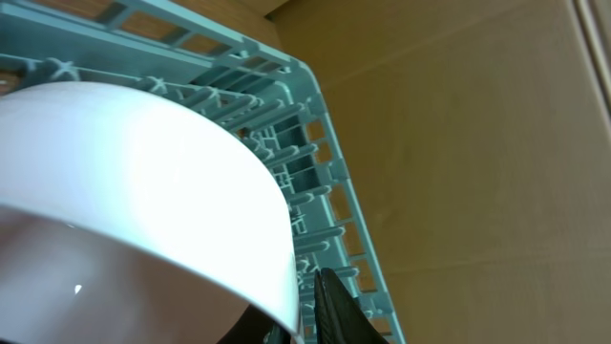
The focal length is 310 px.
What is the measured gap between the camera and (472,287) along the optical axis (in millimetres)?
519

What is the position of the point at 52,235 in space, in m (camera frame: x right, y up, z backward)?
(-0.096, -0.025, -0.118)

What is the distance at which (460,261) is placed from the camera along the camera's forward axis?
1.714ft

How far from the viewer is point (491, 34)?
47.5 centimetres

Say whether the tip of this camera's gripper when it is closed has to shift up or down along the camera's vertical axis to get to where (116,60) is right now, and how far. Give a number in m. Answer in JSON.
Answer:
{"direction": "up", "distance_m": 0.118}

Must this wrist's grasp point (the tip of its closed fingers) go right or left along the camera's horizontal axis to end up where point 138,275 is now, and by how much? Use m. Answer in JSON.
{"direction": "left", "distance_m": 0.070}

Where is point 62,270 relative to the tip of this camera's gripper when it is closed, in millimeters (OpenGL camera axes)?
(-93, -4, -24)

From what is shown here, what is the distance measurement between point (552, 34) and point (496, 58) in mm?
72

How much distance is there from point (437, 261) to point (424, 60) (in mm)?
345

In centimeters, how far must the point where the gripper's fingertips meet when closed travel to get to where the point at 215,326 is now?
5.7

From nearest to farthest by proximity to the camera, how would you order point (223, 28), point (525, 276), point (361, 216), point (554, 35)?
point (223, 28)
point (361, 216)
point (554, 35)
point (525, 276)

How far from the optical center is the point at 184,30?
24.3 cm

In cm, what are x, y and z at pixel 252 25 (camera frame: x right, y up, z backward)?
(-8.9, 25.8, -54.7)

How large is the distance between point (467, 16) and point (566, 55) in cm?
14.9

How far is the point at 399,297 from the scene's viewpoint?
57.3 cm

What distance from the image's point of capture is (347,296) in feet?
0.24

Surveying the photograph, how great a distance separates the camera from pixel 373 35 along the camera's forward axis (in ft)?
1.81

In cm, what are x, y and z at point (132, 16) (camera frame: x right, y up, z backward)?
(-12.2, 11.0, -21.9)

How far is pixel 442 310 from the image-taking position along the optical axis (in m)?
0.54

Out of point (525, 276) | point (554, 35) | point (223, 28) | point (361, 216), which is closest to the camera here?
point (223, 28)

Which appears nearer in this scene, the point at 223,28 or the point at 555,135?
the point at 223,28

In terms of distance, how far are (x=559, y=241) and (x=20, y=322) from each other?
60.2 centimetres

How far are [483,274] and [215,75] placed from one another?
0.51 metres

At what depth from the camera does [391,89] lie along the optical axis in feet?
1.79

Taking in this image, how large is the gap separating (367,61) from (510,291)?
454 mm

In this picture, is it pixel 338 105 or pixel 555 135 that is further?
pixel 338 105

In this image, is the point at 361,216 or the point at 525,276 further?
the point at 525,276
